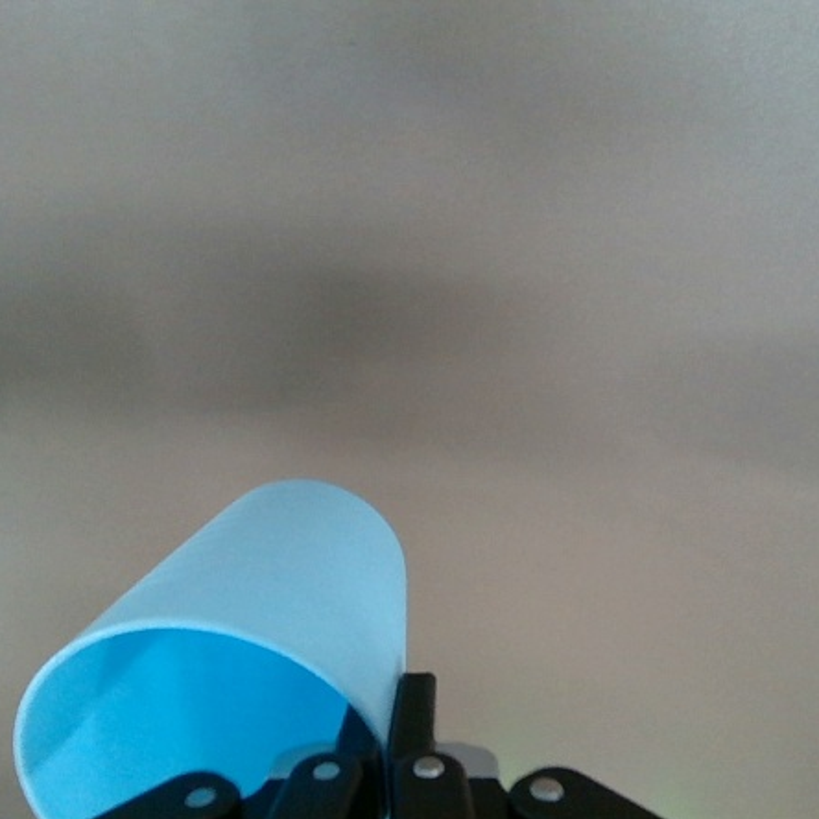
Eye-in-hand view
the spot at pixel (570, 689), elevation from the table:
0 millimetres
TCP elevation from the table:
218 millimetres
